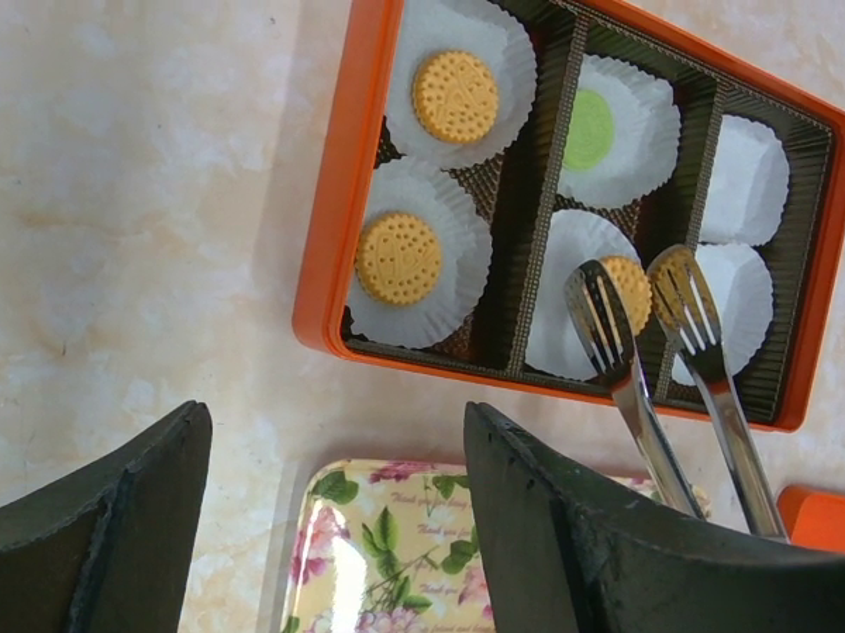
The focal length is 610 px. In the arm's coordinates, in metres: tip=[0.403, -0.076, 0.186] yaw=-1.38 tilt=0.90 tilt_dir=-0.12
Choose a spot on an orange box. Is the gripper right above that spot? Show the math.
Orange box: at (621, 41)
Spot straight below the gripper: (216, 366)
Gap right in the picture ≈ 0.209 m
Gap up in the picture ≈ 0.176 m
Picture right, in the arm's axes = (cos(yaw), sin(yaw)) = (cos(-1.38), sin(-1.38)) = (0.190, -0.982)
Picture up, in the arm's axes = (-sin(yaw), cos(yaw)) = (0.982, 0.190)
Move = gap right * picture right + gap up * picture up = 0.209 * (0.190, -0.982) + 0.176 * (0.982, 0.190) = (0.213, -0.172) m
Goal = tip + move = (0.403, -0.076) + (0.213, -0.172) = (0.616, -0.248) m
Distance to move = sqrt(0.213^2 + (-0.172)^2) = 0.274 m
Lined up (within 0.02 m)? 0.274 >= 0.02, so no
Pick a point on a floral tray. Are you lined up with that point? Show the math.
Floral tray: at (385, 598)
Spot straight below the gripper: (216, 366)
Gap right in the picture ≈ 0.095 m
Gap up in the picture ≈ -0.134 m
Picture right, in the arm's axes = (cos(yaw), sin(yaw)) = (cos(-1.38), sin(-1.38)) = (0.190, -0.982)
Picture up, in the arm's axes = (-sin(yaw), cos(yaw)) = (0.982, 0.190)
Move = gap right * picture right + gap up * picture up = 0.095 * (0.190, -0.982) + (-0.134) * (0.982, 0.190) = (-0.114, -0.119) m
Goal = tip + move = (0.403, -0.076) + (-0.114, -0.119) = (0.289, -0.195) m
Distance to move = sqrt((-0.114)^2 + (-0.119)^2) = 0.165 m
Lined up (within 0.02 m)? 0.165 >= 0.02, so no
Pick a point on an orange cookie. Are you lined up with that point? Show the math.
Orange cookie: at (397, 266)
Spot straight below the gripper: (216, 366)
Gap right in the picture ≈ 0.090 m
Gap up in the picture ≈ 0.051 m
Picture right, in the arm's axes = (cos(yaw), sin(yaw)) = (cos(-1.38), sin(-1.38)) = (0.190, -0.982)
Picture up, in the arm's axes = (-sin(yaw), cos(yaw)) = (0.982, 0.190)
Move = gap right * picture right + gap up * picture up = 0.090 * (0.190, -0.982) + 0.051 * (0.982, 0.190) = (0.067, -0.079) m
Goal = tip + move = (0.403, -0.076) + (0.067, -0.079) = (0.470, -0.155) m
Distance to move = sqrt(0.067^2 + (-0.079)^2) = 0.104 m
Lined up (within 0.02 m)? 0.104 >= 0.02, so no
